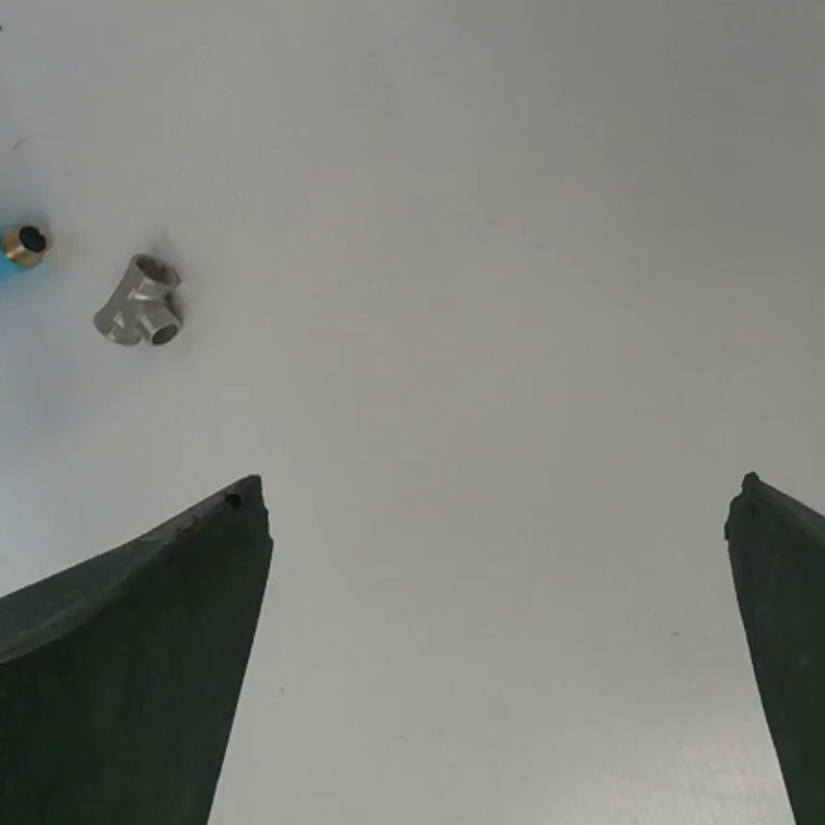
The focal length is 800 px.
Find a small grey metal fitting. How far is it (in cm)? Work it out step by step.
Location: (136, 318)
Endpoints: (123, 344), (172, 268)
Size in the image = sqrt((172 - 123)^2 + (344 - 268)^2) = 90 px
Physical size: about 5.0 cm
Distance from the camera = focal length * physical size / size in the image = 800 * 5.0 / 90 = 44.4 cm
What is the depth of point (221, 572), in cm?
12.1
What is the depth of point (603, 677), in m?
0.316
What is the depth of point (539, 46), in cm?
32.3
